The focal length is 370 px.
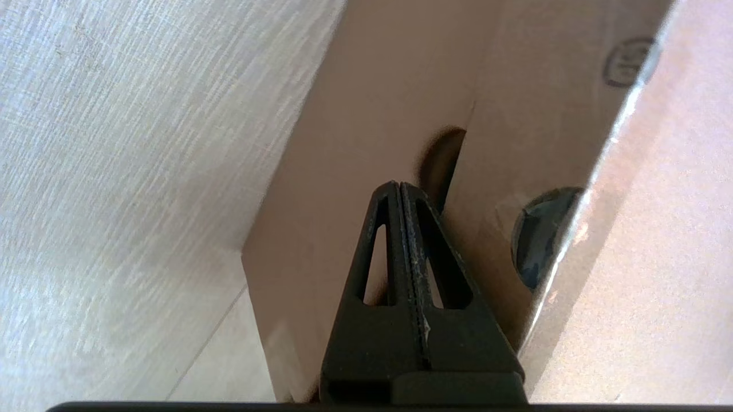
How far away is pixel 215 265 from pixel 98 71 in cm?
16.0

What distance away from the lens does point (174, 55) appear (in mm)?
190

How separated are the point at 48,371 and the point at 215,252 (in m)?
0.17

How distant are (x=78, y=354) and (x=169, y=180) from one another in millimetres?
187

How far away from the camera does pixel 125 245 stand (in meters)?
0.25

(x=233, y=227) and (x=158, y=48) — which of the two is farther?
(x=233, y=227)

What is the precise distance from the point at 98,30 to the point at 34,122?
6.0 centimetres

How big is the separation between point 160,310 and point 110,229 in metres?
0.10

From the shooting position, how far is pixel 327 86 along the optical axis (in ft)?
0.69

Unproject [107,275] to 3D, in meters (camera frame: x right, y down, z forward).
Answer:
(-0.183, 0.046, 0.263)

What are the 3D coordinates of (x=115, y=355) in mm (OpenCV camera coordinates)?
(-215, 124, 317)

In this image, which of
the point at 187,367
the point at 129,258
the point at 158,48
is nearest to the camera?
the point at 158,48

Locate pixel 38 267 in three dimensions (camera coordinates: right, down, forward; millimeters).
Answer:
(-211, 37, 239)

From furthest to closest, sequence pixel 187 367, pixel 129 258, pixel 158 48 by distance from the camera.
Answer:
pixel 187 367
pixel 129 258
pixel 158 48

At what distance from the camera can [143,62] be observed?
186mm

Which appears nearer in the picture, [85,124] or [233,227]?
[85,124]

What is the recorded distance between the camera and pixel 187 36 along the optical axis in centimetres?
18.6

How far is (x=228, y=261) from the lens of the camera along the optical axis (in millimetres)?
297

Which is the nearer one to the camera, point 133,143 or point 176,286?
point 133,143

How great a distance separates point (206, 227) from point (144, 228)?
0.128 feet

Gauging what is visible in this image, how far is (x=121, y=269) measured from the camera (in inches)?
10.42

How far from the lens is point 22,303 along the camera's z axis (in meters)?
0.25

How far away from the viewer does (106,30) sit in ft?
0.56
